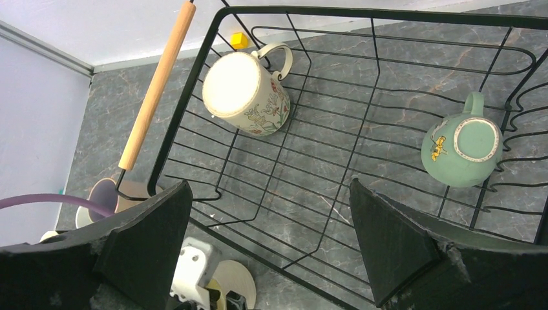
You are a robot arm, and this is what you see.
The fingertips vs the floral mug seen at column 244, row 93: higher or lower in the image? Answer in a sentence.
In the image, the fingertips appear lower than the floral mug seen at column 244, row 93.
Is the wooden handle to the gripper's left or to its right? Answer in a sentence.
To reach the wooden handle, the hand has to go left.
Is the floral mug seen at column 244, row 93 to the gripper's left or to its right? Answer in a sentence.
To reach the floral mug seen at column 244, row 93, the hand has to go left.
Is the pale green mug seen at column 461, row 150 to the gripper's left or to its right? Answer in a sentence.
To reach the pale green mug seen at column 461, row 150, the hand has to go right.
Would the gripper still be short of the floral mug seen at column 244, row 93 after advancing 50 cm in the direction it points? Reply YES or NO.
NO
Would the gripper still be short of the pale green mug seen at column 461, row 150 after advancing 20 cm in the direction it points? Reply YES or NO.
NO
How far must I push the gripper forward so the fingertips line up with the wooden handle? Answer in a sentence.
Along the gripper's pointing direction, the wooden handle lies ahead of the fingertips by 23.2 cm.
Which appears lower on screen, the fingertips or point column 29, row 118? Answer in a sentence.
The fingertips are lower in the frame.
